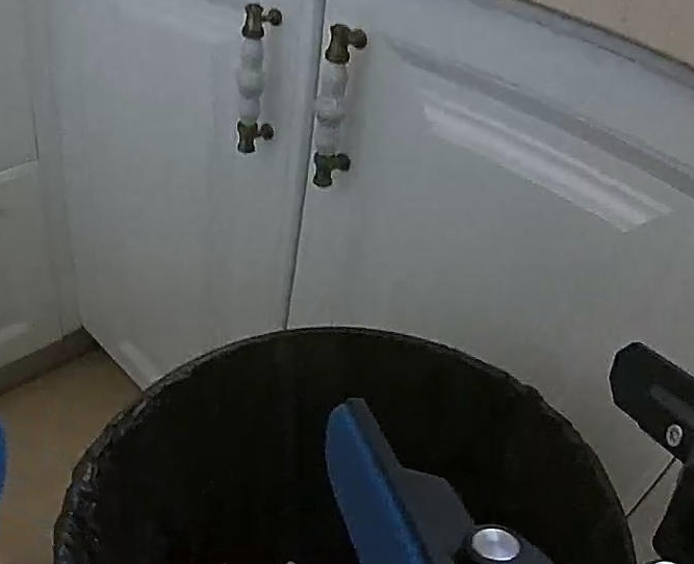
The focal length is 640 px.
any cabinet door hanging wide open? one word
No
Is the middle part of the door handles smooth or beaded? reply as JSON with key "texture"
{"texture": "beaded"}
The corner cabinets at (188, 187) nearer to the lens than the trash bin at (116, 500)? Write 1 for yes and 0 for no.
0
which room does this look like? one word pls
Kitchen
